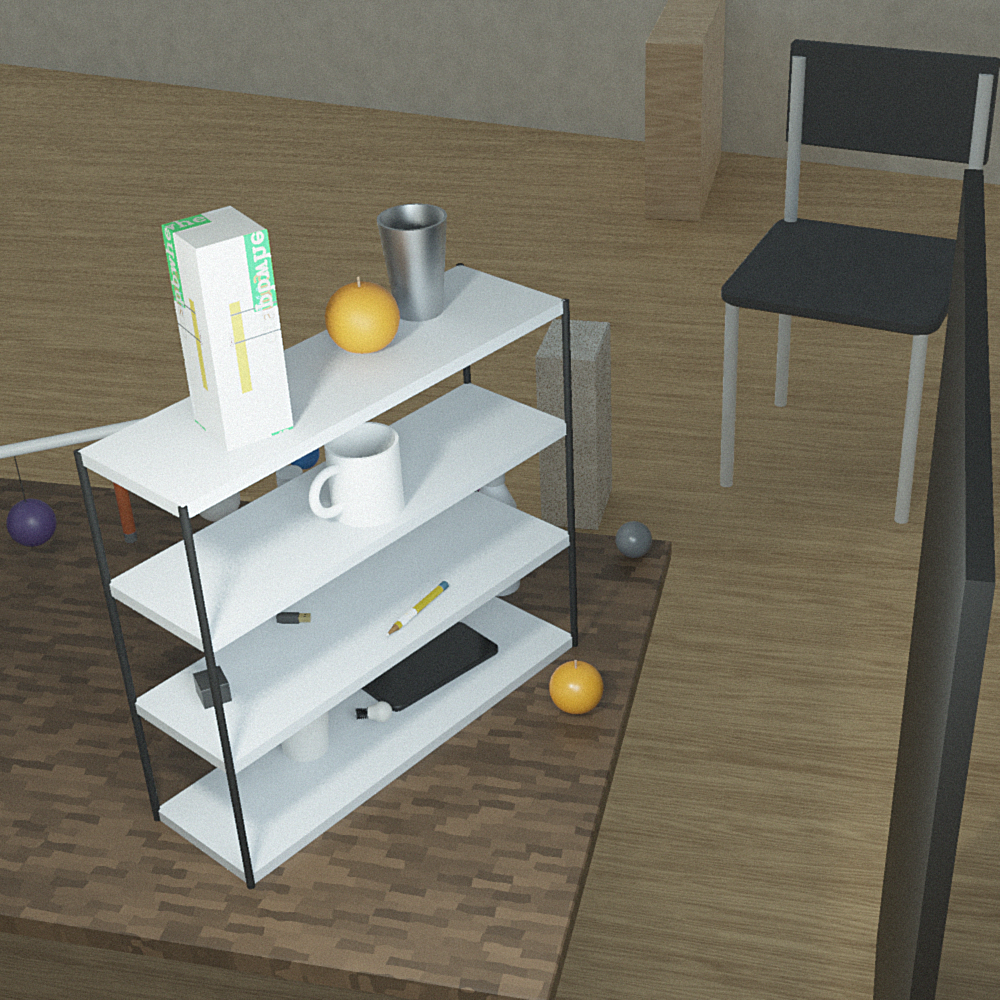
### Need depth of the mug @ column 361, row 480 from the camera. Use meters. Digits only.
1.55

### Need depth of the phone @ column 431, row 666 from the camera. Use meters. Digits only.
1.85

### Need depth of the ball @ column 633, row 539 from the camera. Use meters. Digits only.
2.02

### Need depth of the bulb @ column 375, row 712 from the camera. Use meters. Digits only.
1.77

